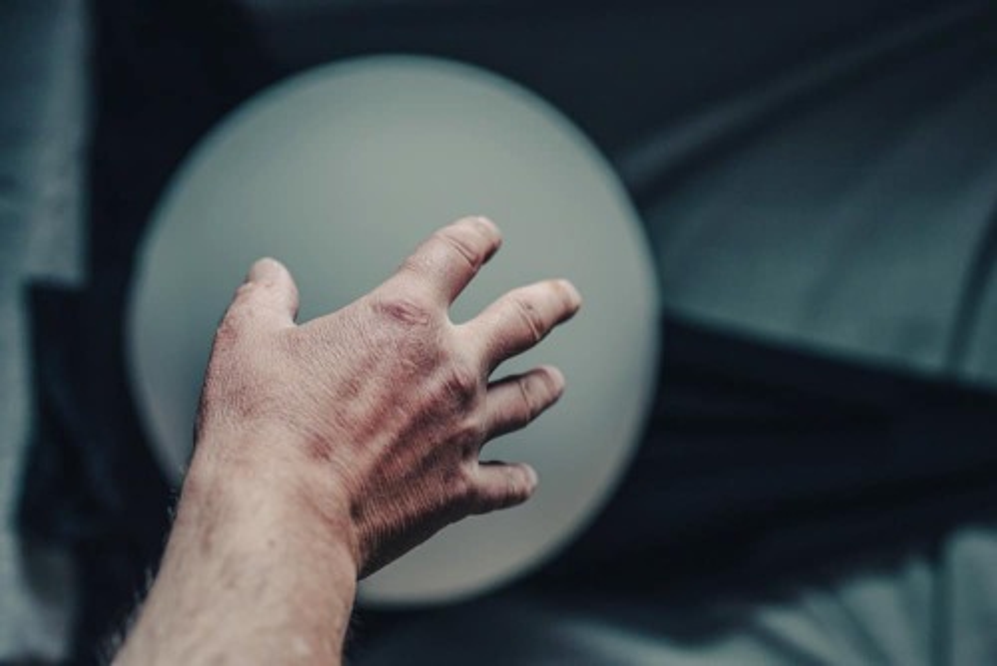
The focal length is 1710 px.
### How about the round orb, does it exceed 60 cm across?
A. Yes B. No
B

